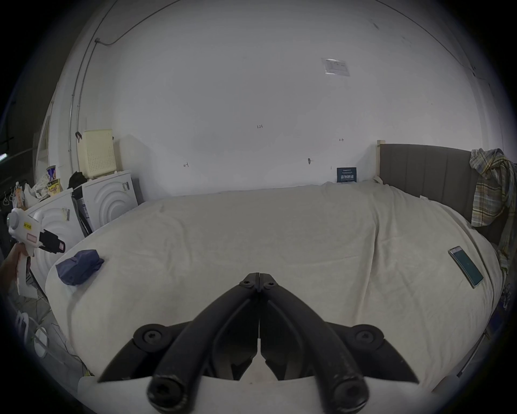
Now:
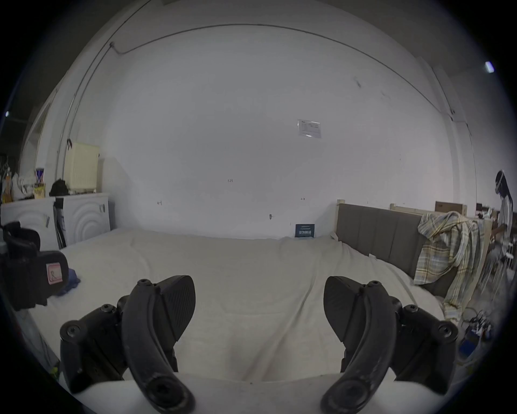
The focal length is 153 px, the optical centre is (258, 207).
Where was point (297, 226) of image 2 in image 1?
[338, 169]
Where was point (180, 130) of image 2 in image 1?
[195, 87]
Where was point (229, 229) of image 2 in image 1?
[266, 180]
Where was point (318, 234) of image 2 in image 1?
[360, 178]
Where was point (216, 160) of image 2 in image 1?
[241, 108]
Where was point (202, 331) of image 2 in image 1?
hidden
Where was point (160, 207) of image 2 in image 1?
[187, 170]
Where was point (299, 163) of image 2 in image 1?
[332, 102]
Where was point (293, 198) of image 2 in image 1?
[331, 140]
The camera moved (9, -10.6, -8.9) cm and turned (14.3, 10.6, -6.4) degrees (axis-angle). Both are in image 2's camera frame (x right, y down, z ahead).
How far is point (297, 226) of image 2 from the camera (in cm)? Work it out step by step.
Match in image 1: (338, 169)
Lens distortion: too large to triangulate
Depth by eye: about 128.1 cm
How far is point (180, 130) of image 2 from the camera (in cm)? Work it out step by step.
Match in image 1: (195, 87)
Lens distortion: too large to triangulate
Depth by eye: about 114.2 cm
